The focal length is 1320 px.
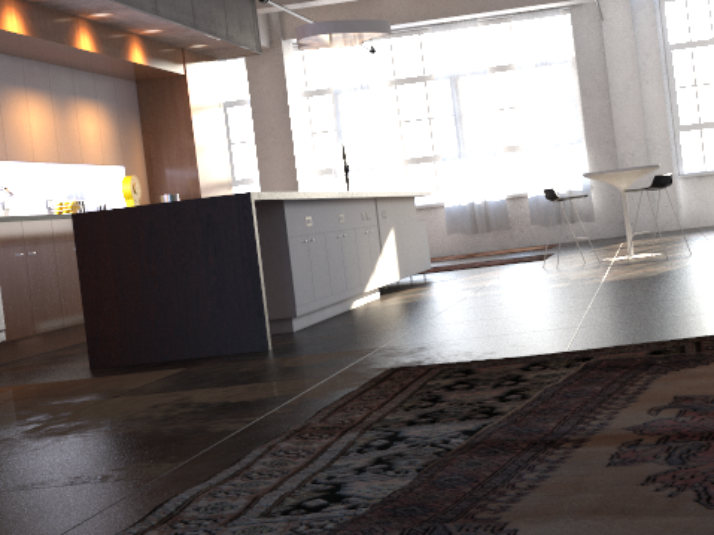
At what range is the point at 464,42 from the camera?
21.4 metres

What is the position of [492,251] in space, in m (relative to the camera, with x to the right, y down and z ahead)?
(2.19, -0.26, 21.17)

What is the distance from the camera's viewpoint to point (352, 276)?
10898 millimetres

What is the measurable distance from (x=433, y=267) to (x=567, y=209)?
172 inches

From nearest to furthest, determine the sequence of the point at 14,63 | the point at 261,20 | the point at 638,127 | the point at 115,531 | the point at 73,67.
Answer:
1. the point at 115,531
2. the point at 14,63
3. the point at 73,67
4. the point at 261,20
5. the point at 638,127

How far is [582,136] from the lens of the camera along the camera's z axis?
833 inches

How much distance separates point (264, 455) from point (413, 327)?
14.5 feet

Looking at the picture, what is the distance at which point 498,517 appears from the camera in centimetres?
285

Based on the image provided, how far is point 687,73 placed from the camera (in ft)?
68.6

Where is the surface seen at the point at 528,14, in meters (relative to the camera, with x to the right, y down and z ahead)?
(2.77, -4.11, 21.15)

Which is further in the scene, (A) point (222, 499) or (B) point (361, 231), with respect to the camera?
(B) point (361, 231)

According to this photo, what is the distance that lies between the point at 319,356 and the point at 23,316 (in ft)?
11.3

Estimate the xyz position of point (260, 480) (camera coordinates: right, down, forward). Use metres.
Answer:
(-0.26, 0.59, 3.69)

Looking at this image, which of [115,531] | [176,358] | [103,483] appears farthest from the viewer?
[176,358]

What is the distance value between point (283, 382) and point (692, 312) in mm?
2351

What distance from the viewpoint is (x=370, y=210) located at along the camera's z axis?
1185 cm

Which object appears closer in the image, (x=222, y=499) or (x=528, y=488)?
(x=528, y=488)

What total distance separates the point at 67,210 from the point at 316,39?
11.4ft

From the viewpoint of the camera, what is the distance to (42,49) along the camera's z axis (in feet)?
36.7

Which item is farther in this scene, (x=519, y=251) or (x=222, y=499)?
(x=519, y=251)

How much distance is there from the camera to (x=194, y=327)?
26.7ft

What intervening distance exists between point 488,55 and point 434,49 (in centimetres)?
88

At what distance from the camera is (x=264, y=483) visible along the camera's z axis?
3.65m
